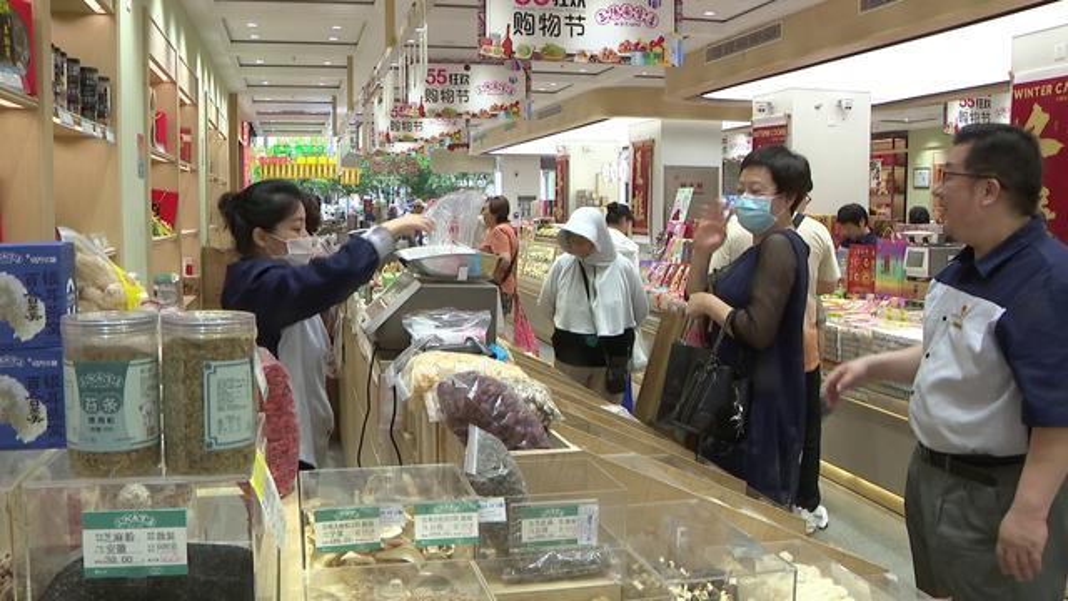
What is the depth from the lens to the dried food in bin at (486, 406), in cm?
203.7
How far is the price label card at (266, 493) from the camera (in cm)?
127.4
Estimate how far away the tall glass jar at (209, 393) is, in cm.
124.1
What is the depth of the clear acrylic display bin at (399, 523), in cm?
161.9
